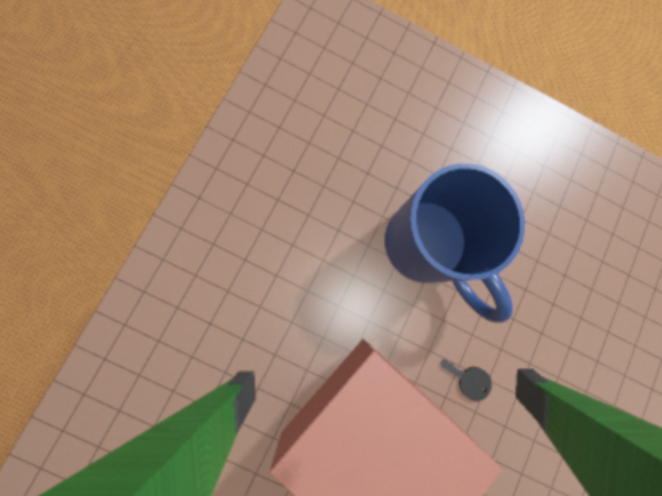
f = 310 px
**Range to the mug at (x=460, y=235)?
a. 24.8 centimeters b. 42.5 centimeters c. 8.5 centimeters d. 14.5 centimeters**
a

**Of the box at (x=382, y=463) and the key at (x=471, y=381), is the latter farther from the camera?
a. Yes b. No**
a

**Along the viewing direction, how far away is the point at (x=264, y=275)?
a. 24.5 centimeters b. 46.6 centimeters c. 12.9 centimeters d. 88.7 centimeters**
a

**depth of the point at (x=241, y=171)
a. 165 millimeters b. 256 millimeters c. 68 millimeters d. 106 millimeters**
b

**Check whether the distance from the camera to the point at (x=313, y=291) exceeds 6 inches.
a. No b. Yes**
b

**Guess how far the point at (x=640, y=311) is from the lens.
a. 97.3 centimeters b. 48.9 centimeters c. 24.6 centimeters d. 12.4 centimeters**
c

